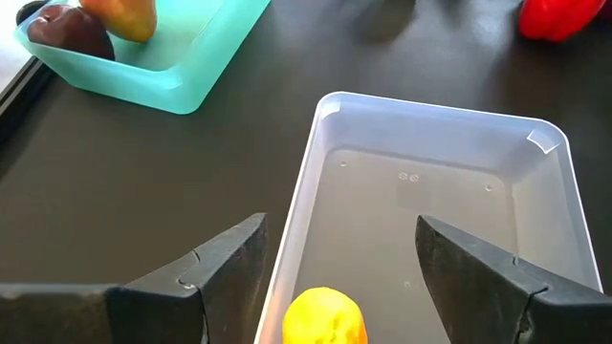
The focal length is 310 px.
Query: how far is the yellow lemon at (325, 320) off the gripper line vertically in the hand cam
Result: Down: 9 centimetres
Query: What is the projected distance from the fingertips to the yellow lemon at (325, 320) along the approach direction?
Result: 5 centimetres
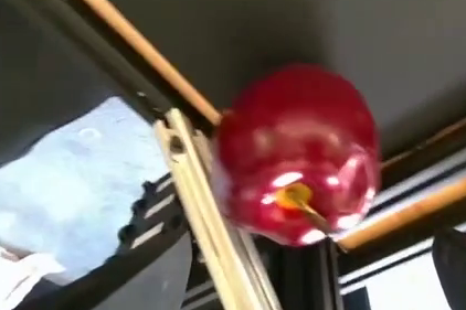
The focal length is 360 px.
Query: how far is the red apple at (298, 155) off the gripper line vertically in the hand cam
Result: Up: 2 centimetres
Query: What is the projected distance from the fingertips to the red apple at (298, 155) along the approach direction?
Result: 2 centimetres
